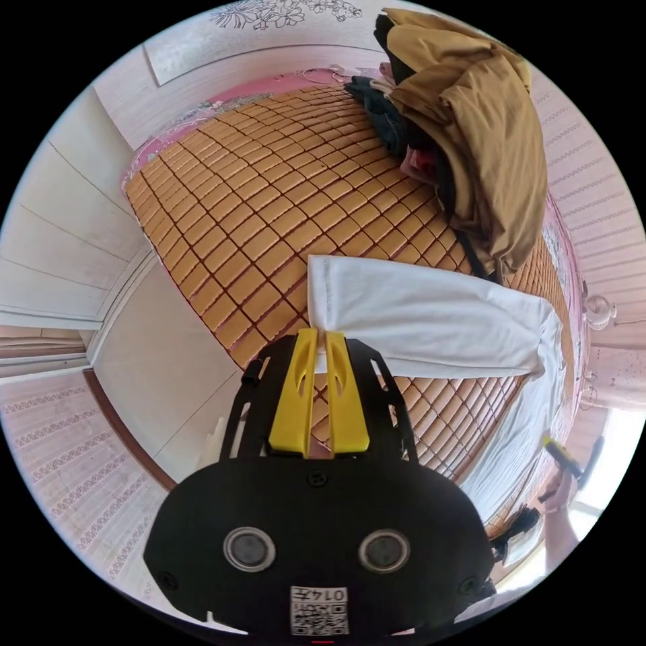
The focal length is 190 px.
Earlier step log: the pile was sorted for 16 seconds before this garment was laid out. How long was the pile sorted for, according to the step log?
16 seconds
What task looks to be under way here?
Handling or folding clothes
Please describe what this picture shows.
A fisheye view from a black gripper with yellow jaws shows a white garment on a tan tiled mat, with a pile of brown and dark clothes nearby in a room with pale walls.
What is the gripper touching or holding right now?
The yellow jaws are at the edge of a piece of white cloth and seem to be gripping it.
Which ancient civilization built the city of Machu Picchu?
The Inca built Machu Picchu.
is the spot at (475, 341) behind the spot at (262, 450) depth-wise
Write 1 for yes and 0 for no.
1
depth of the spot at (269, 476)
about 4.5 cm
